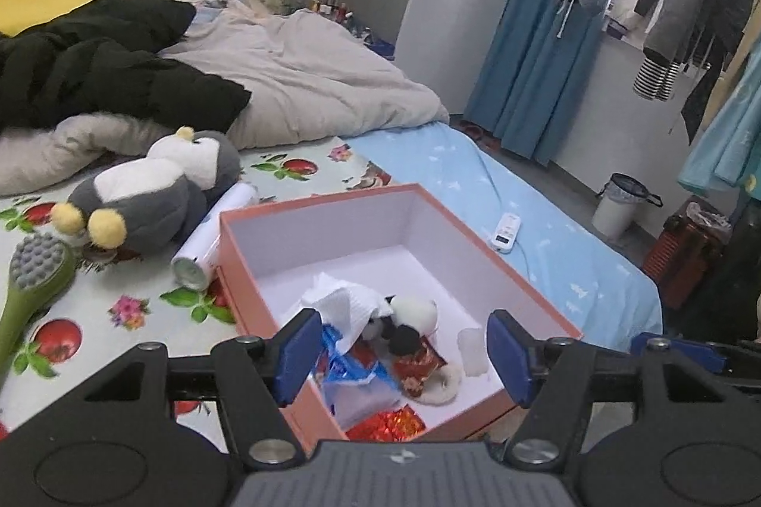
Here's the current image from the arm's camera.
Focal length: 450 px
Cutting away the image from the bottom up, is the grey penguin plush at 156,193 gone before the white tissue?
no
Where, right or left, would the bin at 620,205 be in a top-bottom flipped copy of the picture?
right
